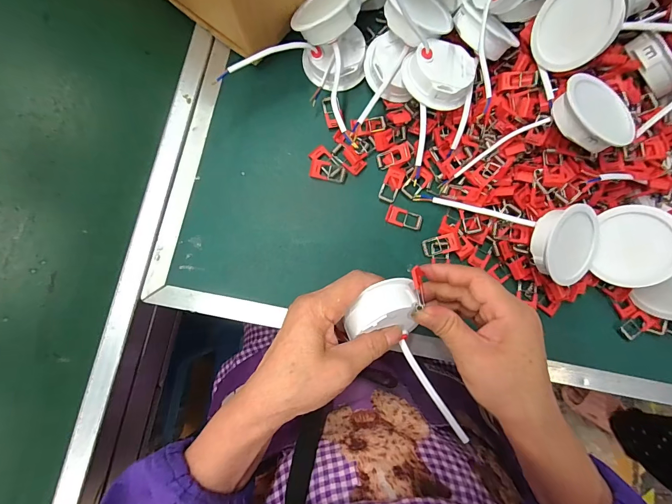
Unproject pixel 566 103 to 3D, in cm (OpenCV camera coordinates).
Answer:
(19.2, -12.4, 28.2)

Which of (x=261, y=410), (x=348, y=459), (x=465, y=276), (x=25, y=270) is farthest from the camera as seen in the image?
(x=25, y=270)

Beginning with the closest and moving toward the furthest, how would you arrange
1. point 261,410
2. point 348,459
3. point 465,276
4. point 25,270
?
point 261,410, point 465,276, point 348,459, point 25,270

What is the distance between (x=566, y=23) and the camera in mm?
300

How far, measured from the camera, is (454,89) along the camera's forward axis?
12.27 inches

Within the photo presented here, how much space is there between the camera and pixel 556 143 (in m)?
0.318

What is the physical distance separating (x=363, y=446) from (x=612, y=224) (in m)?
0.303

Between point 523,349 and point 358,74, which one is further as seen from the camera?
point 358,74

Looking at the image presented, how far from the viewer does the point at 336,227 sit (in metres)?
0.344

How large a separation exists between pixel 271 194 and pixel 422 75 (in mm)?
183

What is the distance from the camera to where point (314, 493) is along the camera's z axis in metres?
0.271

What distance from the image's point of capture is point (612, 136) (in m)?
0.280

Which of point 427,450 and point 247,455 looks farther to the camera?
point 427,450

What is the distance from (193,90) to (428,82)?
242 mm

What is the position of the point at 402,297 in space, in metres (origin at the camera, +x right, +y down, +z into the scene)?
(0.049, 0.034, 0.253)

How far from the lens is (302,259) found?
1.115 feet

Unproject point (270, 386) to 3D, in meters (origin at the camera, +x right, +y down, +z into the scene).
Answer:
(-0.043, 0.089, 0.224)

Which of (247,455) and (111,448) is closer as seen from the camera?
(247,455)

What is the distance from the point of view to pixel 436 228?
0.344m

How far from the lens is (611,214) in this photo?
311 mm

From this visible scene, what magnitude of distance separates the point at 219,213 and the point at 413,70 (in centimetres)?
23.4

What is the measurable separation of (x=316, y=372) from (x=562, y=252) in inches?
9.40

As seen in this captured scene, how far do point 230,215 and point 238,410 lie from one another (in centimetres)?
19.0
